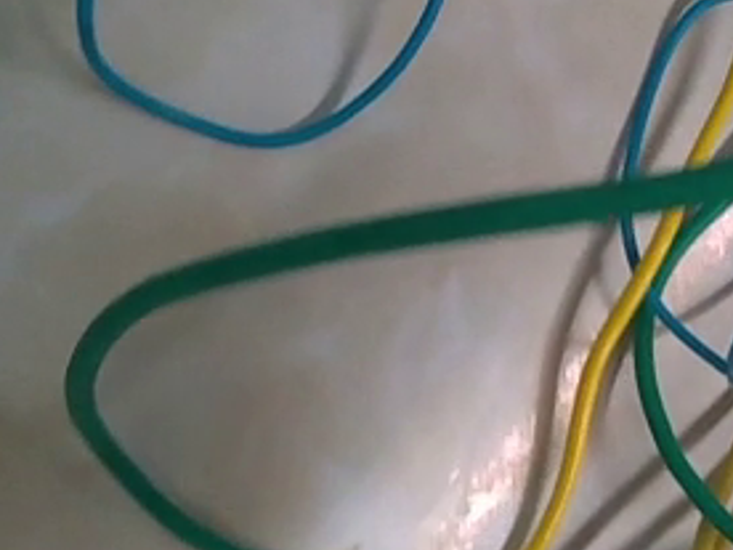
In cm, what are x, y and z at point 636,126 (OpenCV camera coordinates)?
(4.1, -2.2, 15.4)

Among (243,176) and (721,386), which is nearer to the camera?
(243,176)

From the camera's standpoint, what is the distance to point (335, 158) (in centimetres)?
14.3

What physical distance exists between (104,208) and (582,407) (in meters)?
0.071

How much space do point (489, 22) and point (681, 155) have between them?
0.037m

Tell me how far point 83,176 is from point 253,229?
0.072 ft

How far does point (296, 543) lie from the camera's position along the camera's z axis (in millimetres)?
144

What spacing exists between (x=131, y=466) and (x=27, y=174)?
3.9 centimetres

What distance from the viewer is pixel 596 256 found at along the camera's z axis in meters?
0.155

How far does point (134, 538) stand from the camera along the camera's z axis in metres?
0.138

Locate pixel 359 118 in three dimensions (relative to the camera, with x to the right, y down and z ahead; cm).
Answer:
(-0.1, -2.1, 14.4)

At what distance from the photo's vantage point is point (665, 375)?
159 mm

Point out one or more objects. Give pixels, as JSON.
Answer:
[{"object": "green strand", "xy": [450, 224]}]

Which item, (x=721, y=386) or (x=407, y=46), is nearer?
(x=407, y=46)

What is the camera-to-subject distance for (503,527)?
6.01 inches

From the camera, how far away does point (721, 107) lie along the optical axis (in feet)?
0.500

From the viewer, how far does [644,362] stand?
0.153 meters
